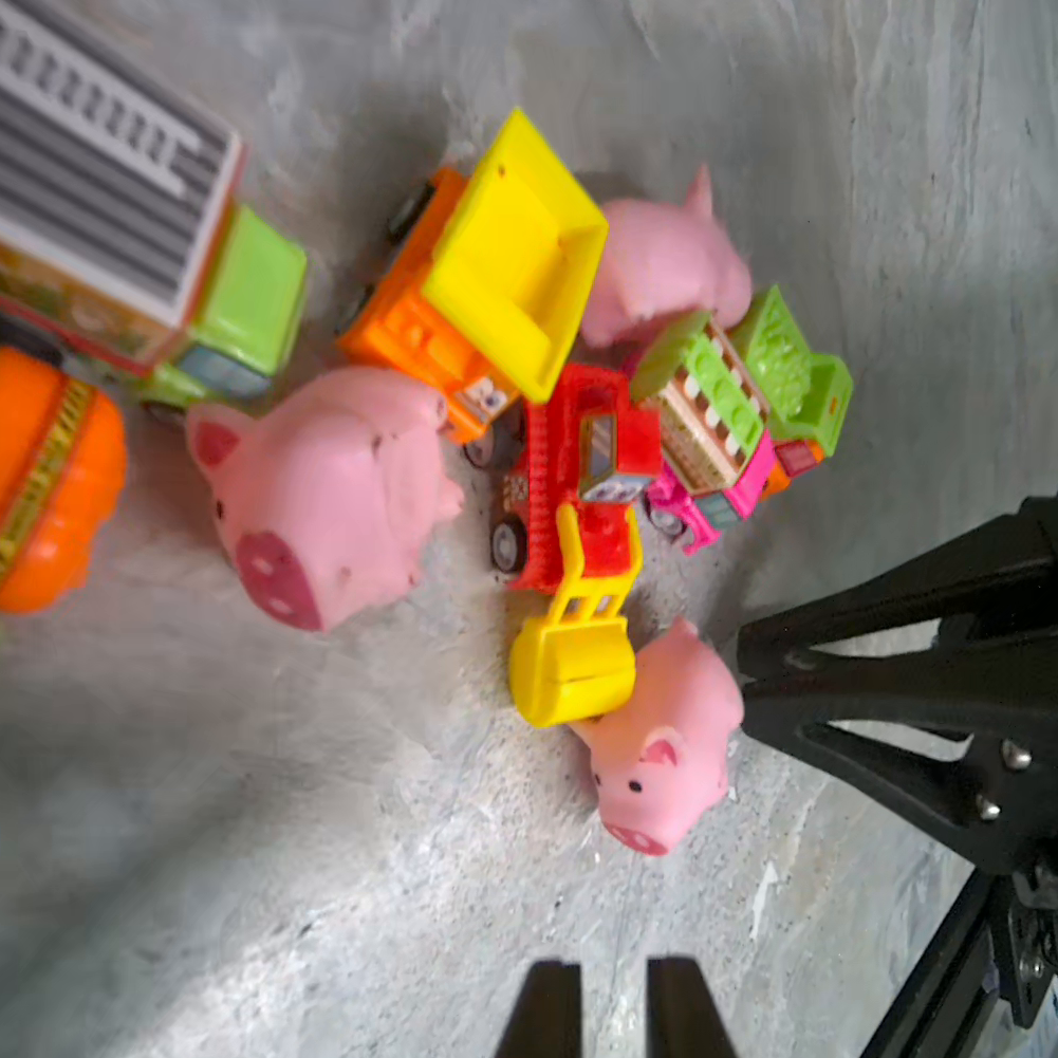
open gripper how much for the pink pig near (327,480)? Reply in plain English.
The pink pig near (327,480) is approximately 35 mm in width.
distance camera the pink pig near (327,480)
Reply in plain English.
The z-distance from the camera to the pink pig near (327,480) is 97 mm.
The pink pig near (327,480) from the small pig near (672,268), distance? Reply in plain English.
The real-world distance between the pink pig near (327,480) and the small pig near (672,268) is approximately 93 mm.
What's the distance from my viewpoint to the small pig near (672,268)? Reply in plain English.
The camera depth at the small pig near (672,268) is 154 mm.
